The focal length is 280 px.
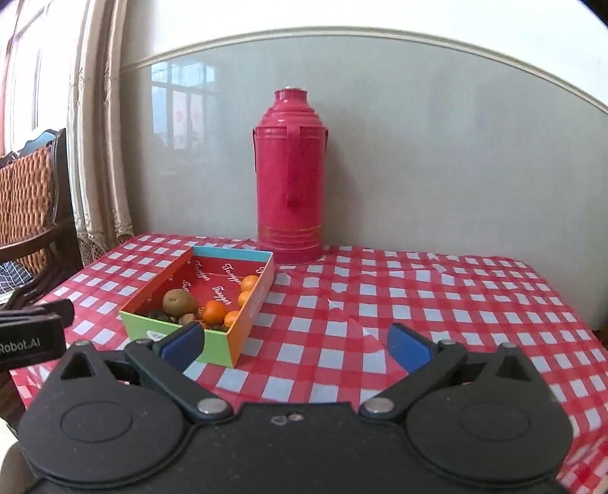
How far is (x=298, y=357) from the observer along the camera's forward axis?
13.58 inches

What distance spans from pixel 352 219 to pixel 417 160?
0.216 metres

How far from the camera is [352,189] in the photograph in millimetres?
647

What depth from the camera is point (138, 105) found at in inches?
25.95

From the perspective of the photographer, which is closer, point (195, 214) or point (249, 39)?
point (249, 39)

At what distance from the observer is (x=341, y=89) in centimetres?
56.0

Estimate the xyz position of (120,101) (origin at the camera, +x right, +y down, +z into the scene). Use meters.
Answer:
(-0.554, -0.495, 0.661)

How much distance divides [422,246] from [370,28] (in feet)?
1.825

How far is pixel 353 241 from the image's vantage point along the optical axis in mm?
694

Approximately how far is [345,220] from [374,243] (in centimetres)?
9.3

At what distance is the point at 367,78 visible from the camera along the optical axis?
1.763 ft

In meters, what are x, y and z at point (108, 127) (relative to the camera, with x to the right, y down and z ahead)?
(-0.538, -0.373, 0.612)

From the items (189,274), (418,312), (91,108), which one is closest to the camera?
(418,312)

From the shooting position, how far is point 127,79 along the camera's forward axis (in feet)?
2.073

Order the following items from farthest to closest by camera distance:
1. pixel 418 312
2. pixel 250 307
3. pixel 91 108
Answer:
pixel 91 108
pixel 418 312
pixel 250 307

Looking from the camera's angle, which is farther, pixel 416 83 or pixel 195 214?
pixel 195 214

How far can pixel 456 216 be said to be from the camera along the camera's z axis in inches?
24.12

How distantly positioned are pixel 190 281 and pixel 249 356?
0.233 m

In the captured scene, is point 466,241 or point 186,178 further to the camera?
point 186,178

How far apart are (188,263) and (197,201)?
0.293m

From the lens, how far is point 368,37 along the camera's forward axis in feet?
1.621

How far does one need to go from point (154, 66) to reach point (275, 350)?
2.688 feet

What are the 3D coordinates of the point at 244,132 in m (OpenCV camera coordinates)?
(-0.130, -0.311, 0.644)
